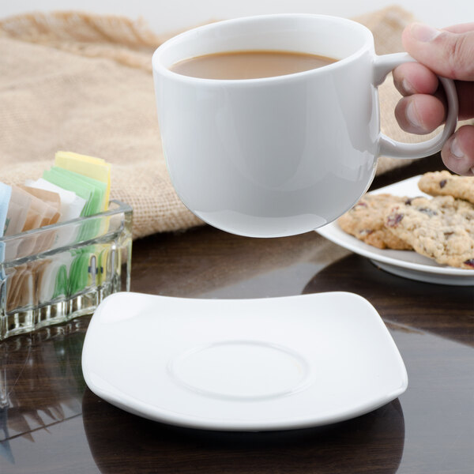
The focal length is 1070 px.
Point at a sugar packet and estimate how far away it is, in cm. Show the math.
Location: (65, 198)
Edges: (28, 179), (80, 213)
Size in pixels = sqrt((80 - 28)**2 + (213 - 179)**2) = 62 px
Real size ~ 3.1 cm
Depth = focal length * real size / size in pixels = 1070 * 3.1 / 62 = 53.5 cm
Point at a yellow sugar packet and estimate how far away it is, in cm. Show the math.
Location: (86, 168)
Edges: (57, 152), (110, 183)
Size in pixels = sqrt((110 - 57)**2 + (183 - 152)**2) = 61 px
Real size ~ 3.2 cm
Depth = focal length * real size / size in pixels = 1070 * 3.2 / 61 = 56.1 cm
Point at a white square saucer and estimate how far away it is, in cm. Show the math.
Location: (243, 359)
Edges: (82, 356), (402, 363)
Size in pixels = sqrt((402 - 82)**2 + (363 - 356)**2) = 320 px
Real size ~ 14.7 cm
Depth = focal length * real size / size in pixels = 1070 * 14.7 / 320 = 49.2 cm
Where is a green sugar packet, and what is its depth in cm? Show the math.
Location: (85, 231)
Edges: (76, 294), (79, 174)
Size in pixels = sqrt((79 - 76)**2 + (294 - 174)**2) = 120 px
Real size ~ 6.2 cm
Depth = focal length * real size / size in pixels = 1070 * 6.2 / 120 = 55.3 cm
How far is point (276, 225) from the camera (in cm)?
43.1
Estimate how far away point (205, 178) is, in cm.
42.2
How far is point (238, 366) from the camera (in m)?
0.487
